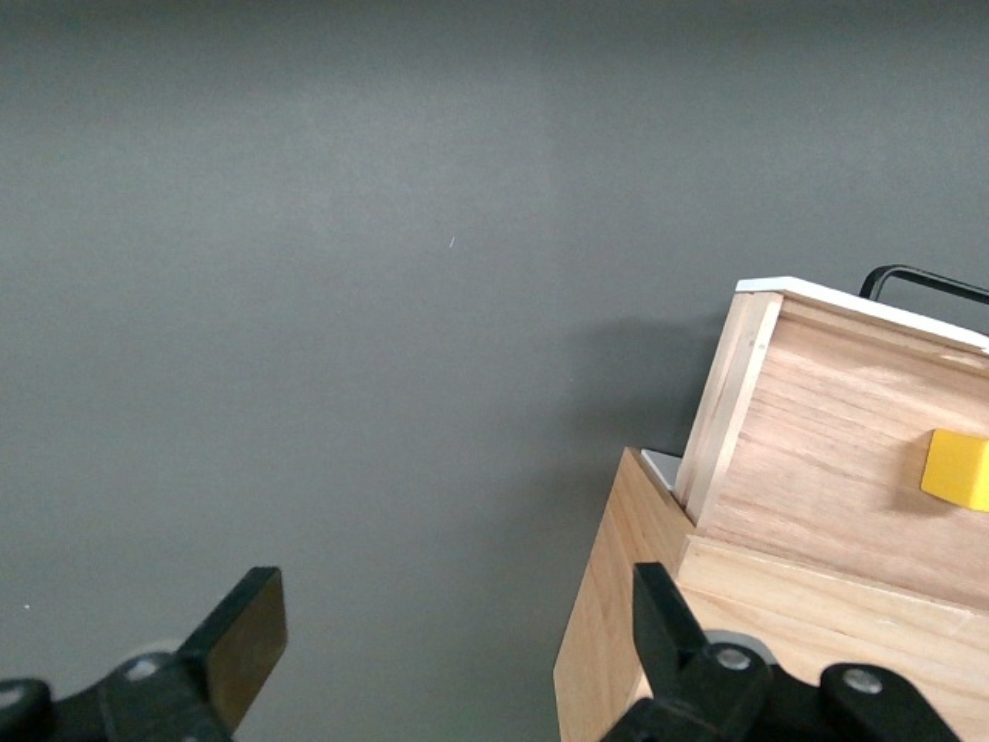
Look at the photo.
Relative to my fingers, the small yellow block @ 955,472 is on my right.
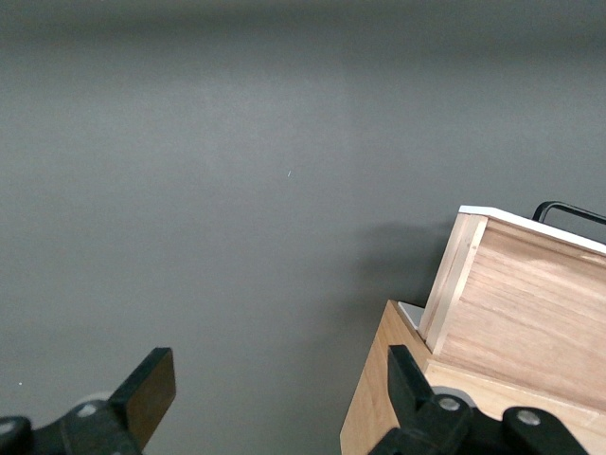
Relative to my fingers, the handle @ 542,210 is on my right.
